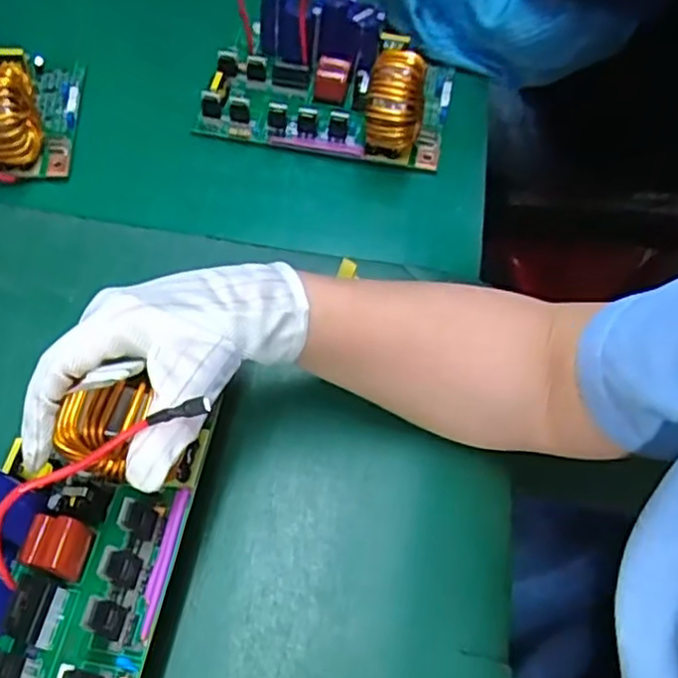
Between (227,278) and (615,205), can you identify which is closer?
(227,278)

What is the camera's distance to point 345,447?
42.6 cm

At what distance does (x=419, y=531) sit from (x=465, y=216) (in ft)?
0.798

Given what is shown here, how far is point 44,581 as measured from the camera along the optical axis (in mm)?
317

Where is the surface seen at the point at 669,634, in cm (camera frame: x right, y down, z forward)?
(15.8, 14.5, 35.3)

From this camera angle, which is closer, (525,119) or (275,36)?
(275,36)

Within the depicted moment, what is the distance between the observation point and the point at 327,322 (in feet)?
1.251

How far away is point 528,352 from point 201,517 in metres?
0.209

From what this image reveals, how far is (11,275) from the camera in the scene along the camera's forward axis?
0.473m

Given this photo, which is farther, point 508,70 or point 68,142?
point 508,70

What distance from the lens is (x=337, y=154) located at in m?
0.569

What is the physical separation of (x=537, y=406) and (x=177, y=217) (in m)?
0.288

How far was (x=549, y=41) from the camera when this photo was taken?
1.962ft

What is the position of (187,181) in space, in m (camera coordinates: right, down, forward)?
(-0.120, -0.122, 0.549)

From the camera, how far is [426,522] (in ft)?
1.358

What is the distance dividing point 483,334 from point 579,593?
0.185 meters

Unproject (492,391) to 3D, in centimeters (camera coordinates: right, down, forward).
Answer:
(8.5, 3.1, 41.3)

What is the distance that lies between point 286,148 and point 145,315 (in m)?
0.284

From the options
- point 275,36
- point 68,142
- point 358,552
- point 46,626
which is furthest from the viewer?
point 275,36

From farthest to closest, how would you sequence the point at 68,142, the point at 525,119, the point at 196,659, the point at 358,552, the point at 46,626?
1. the point at 525,119
2. the point at 68,142
3. the point at 358,552
4. the point at 196,659
5. the point at 46,626

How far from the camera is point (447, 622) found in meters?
0.379

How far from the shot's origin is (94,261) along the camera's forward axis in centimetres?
49.4

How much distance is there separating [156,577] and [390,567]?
0.141 meters
